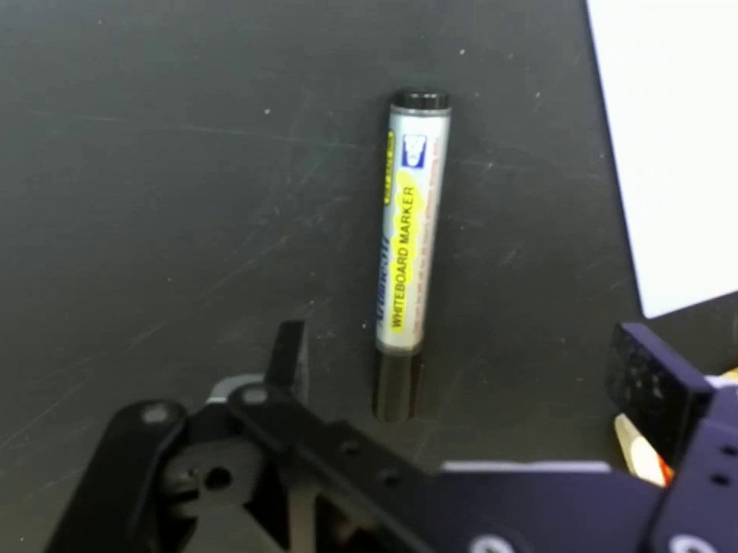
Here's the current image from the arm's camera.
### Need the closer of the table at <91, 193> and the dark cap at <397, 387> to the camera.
The table at <91, 193> and the dark cap at <397, 387> differ in depth, and the closer of them is the table.

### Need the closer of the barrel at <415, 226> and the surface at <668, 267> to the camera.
The barrel at <415, 226> and the surface at <668, 267> differ in depth, and the closer of them is the barrel at <415, 226>.

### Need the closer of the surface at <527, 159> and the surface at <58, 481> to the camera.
The surface at <527, 159> and the surface at <58, 481> differ in depth, and the closer of them is the surface at <527, 159>.

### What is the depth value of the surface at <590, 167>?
Looking through the camera, the surface at <590, 167> is about 19.8 centimetres away.

